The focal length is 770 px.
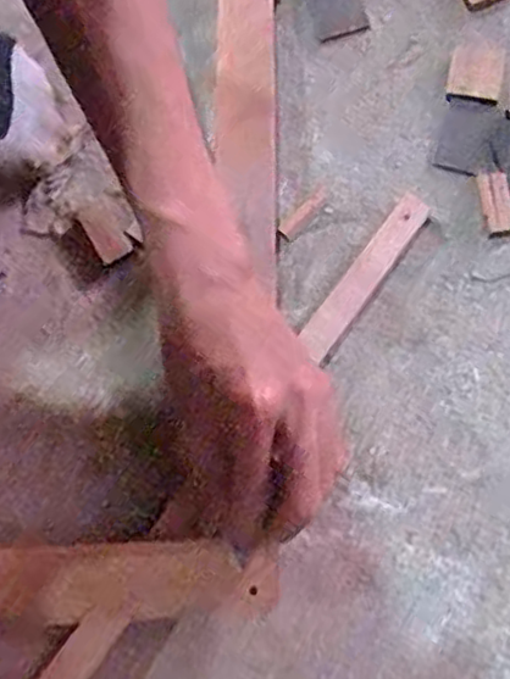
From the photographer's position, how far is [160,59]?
1.217 ft

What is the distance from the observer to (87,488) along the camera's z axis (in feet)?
1.461

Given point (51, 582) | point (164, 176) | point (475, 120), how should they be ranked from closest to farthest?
1. point (164, 176)
2. point (51, 582)
3. point (475, 120)

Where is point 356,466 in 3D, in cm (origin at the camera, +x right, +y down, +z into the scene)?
(5.8, 6.9, 44.8)

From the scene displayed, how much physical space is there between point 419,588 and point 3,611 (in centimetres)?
21.0

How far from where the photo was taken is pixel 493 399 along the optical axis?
0.447 metres

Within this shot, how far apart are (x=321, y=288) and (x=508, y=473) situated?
150mm

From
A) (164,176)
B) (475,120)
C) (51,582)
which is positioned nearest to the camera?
(164,176)

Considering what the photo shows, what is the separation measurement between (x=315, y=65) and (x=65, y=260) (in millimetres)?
204

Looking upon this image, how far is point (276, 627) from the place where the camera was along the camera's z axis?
0.434 metres

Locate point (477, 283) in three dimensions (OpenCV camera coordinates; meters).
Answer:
(0.135, -0.034, 0.459)

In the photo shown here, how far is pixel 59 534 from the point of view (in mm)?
435

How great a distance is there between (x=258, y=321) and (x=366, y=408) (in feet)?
0.331

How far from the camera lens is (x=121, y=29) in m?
0.354

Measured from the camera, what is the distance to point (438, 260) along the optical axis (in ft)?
1.521

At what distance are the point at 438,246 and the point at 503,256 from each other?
40 millimetres

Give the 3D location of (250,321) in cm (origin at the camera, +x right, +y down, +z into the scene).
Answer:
(-0.2, -1.0, 38.7)

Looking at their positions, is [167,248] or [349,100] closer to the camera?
[167,248]

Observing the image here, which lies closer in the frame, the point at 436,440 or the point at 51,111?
the point at 436,440

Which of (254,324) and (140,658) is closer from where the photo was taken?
(254,324)

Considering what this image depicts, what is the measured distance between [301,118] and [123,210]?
0.417 feet

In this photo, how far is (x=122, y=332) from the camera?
1.546 ft

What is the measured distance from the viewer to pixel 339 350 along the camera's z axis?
1.511 ft
